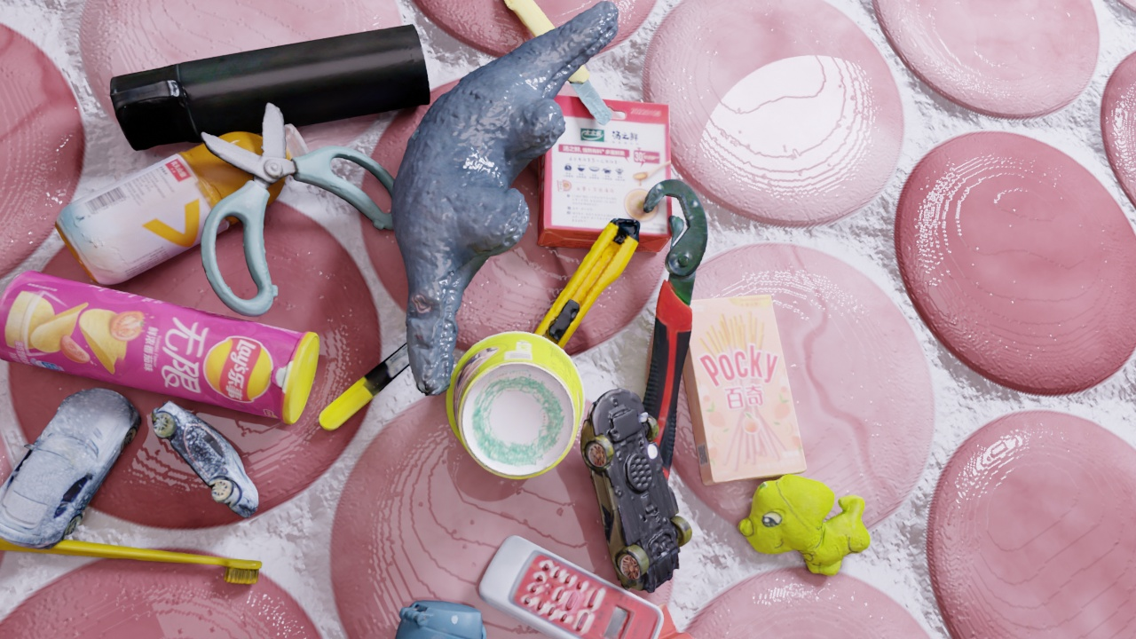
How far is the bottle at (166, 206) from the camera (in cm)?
64.0
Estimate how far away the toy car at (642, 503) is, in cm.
62.9
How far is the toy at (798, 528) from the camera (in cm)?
66.8
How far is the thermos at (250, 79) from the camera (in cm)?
66.7
